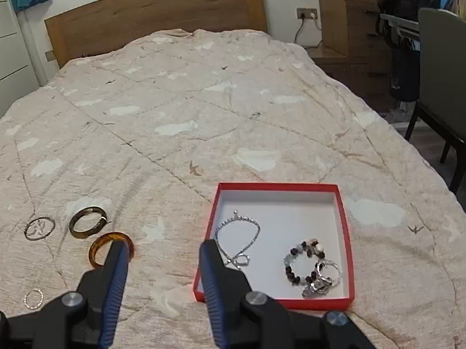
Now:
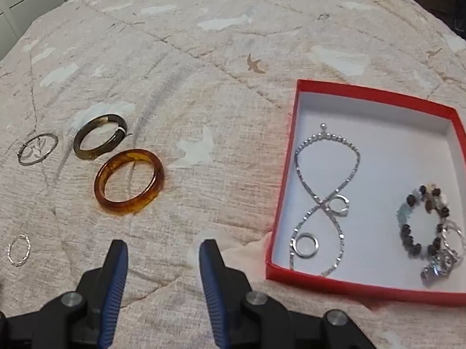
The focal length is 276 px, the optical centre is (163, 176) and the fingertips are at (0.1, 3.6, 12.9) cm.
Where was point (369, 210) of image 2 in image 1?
[264, 259]
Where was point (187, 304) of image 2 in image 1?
[153, 319]
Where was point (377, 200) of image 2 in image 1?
[270, 253]
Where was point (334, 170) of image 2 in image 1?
[241, 239]
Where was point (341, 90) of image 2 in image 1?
[250, 186]
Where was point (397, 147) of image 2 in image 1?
[289, 218]
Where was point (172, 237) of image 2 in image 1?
[141, 283]
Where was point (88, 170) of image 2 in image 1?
[82, 245]
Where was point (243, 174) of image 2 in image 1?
[183, 246]
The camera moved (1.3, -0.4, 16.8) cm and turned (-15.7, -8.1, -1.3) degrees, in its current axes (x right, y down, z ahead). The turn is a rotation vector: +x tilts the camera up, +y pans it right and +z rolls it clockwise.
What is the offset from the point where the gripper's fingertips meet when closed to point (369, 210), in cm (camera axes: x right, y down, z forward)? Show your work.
Same point in image 1: (264, 259)
Lens distortion: too large to triangulate
Estimated depth ≈ 18.8 cm
Right of the camera ≈ 17.7 cm
Down from the camera ≈ 2.9 cm
From the fingertips = (right, down, depth) − fingertips = (17.7, 2.9, 18.8) − (0.1, 3.6, 12.9) = (17.6, -0.7, 5.9) cm
If I closed now, would that point be between the fingertips? no
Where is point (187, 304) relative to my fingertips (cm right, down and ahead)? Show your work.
Same point in image 1: (153, 319)
Lens distortion: too large to triangulate
Estimated depth ≈ 18.6 cm
Right of the camera ≈ 1.8 cm
Down from the camera ≈ 9.5 cm
From the fingertips = (right, down, depth) − fingertips = (1.8, 9.5, 18.6) − (0.1, 3.6, 12.9) = (1.7, 5.9, 5.7) cm
If I closed now, would that point be between the fingertips? no
